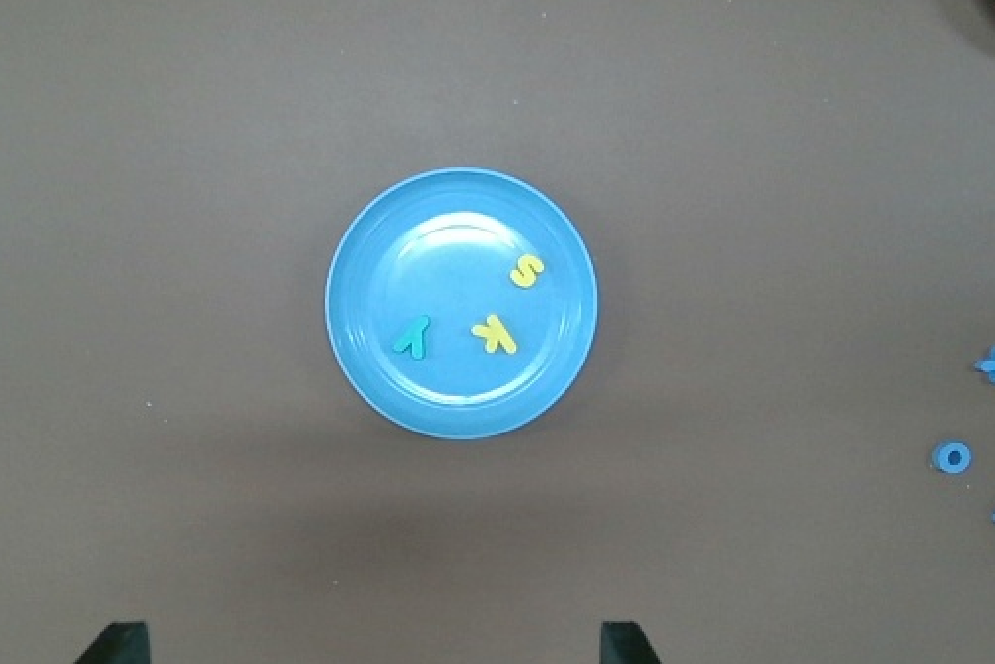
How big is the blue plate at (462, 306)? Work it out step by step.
Actual size: about 19.7 cm
Edges: (461, 168), (461, 438)
Size in the image = 438 - 168 = 270 px
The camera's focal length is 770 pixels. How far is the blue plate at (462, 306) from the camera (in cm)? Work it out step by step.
Distance = focal length * actual size / size in the image = 770 * 19.7 / 270 = 56.2 cm
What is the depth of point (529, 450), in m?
0.591
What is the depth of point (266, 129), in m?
0.563
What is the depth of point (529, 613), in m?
0.605
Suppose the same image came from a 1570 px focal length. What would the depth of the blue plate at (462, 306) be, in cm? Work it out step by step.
Distance = focal length * actual size / size in the image = 1570 * 19.7 / 270 = 114.6 cm
